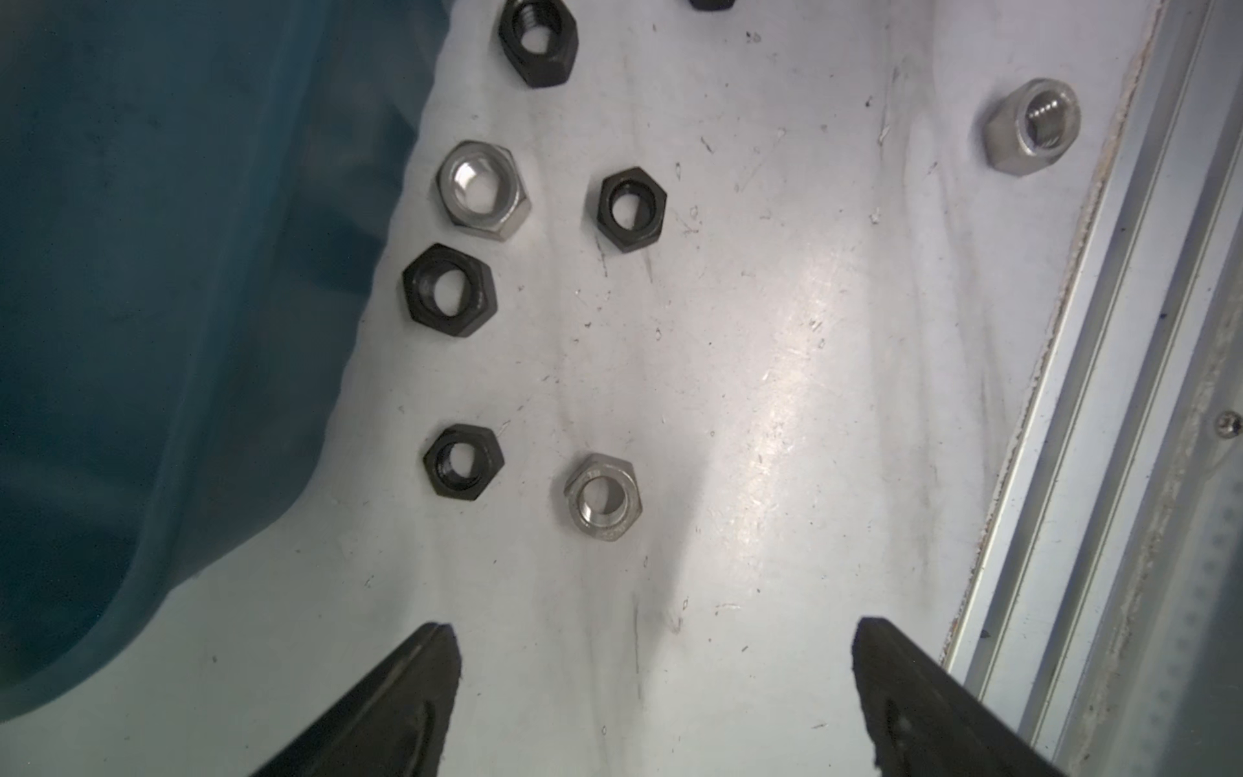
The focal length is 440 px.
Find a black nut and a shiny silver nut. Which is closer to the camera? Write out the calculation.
Black nut: at (437, 260), depth ≈ 12.9 cm
Shiny silver nut: at (602, 489), depth ≈ 15.0 cm
Comparison: 12.9 < 15.0
Closer to the camera: black nut
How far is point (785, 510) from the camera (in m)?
0.16
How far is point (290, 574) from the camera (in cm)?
14.4
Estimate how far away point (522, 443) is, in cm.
14.8
